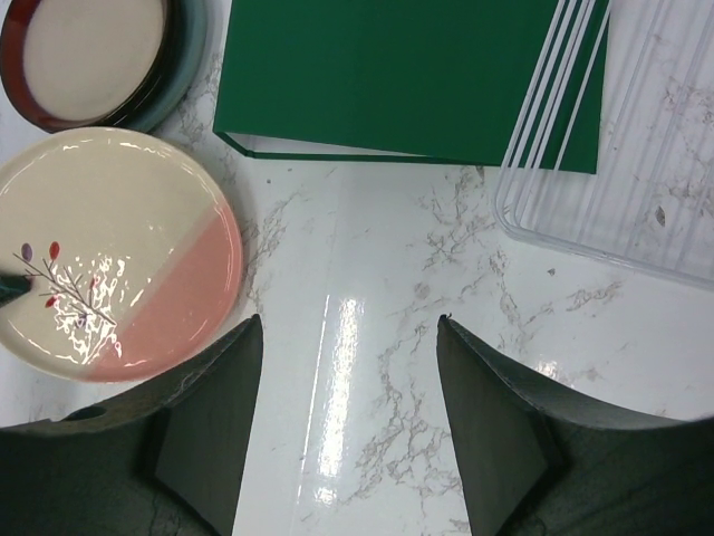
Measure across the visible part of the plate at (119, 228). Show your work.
Real size ≈ 21.6 cm
Edge pixels: (121, 130), (121, 380)
Size in the image = 380 - 130 = 250 px
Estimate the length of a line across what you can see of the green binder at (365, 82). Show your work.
Real size ≈ 22.9 cm
Edge pixels: (220, 82), (528, 82)
Size in the image = 528 - 220 = 308 px
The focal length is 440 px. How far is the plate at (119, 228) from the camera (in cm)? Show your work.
Distance from the camera = focal length · real size / size in the image = 440 · 21.6 / 250 = 38.0 cm
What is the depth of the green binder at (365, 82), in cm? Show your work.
Distance from the camera = focal length · real size / size in the image = 440 · 22.9 / 308 = 32.7 cm
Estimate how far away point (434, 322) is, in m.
0.344
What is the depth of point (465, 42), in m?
0.321
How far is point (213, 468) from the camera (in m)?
0.097
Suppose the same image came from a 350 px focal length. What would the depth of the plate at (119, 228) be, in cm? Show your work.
Distance from the camera = focal length · real size / size in the image = 350 · 21.6 / 250 = 30.2 cm
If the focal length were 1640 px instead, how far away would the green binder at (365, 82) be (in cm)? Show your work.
Distance from the camera = focal length · real size / size in the image = 1640 · 22.9 / 308 = 121.9 cm
